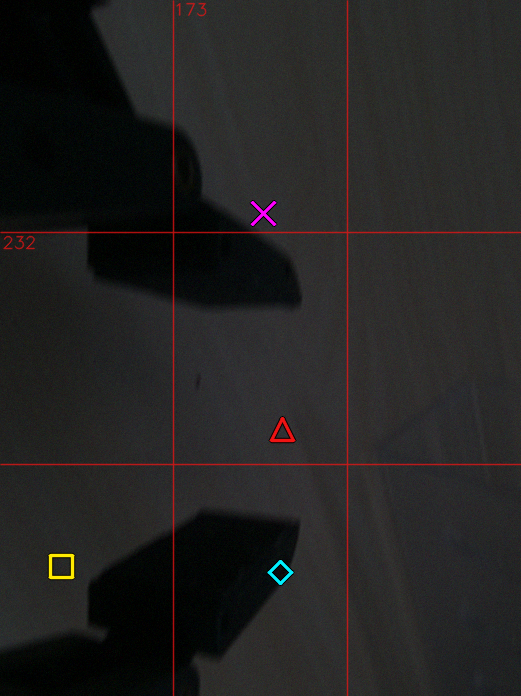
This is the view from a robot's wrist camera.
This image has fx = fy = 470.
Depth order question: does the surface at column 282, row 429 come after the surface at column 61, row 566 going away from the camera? yes
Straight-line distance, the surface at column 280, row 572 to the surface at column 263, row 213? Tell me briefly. Around 0.102 m.
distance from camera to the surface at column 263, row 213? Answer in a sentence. It's roughly 0.148 m from the lens.
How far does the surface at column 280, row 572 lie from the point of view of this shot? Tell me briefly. Close to 0.093 m.
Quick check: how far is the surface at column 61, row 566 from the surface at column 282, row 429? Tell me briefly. Close to 0.077 m.
